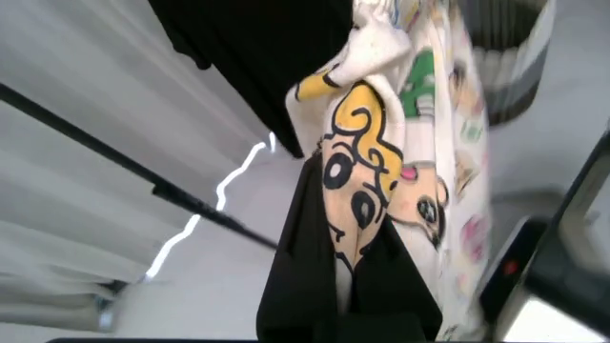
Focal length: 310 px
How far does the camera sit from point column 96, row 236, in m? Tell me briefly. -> Seen from the camera, point column 96, row 236 lies at a depth of 1.37 m.
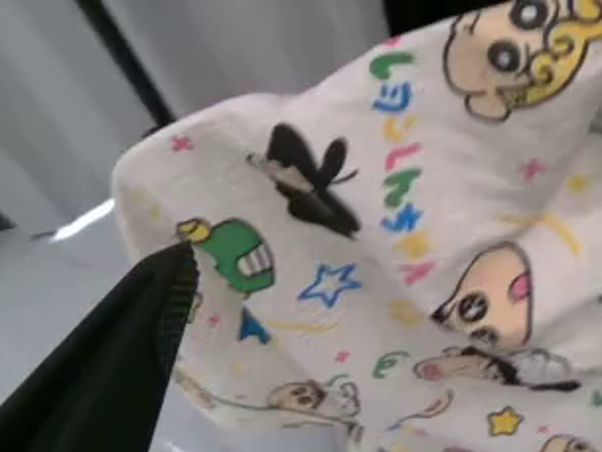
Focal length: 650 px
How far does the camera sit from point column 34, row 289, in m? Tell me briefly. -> Seen from the camera, point column 34, row 289 lies at a depth of 1.69 m.
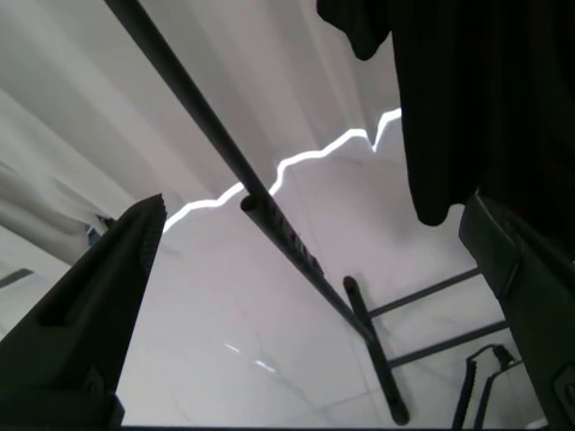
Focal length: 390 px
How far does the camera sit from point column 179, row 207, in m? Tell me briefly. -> Seen from the camera, point column 179, row 207 lies at a depth of 1.56 m.
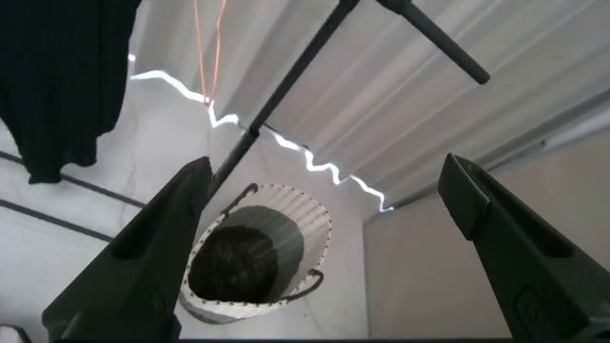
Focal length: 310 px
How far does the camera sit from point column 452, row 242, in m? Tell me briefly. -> Seen from the camera, point column 452, row 242 lies at a depth of 1.35 m.
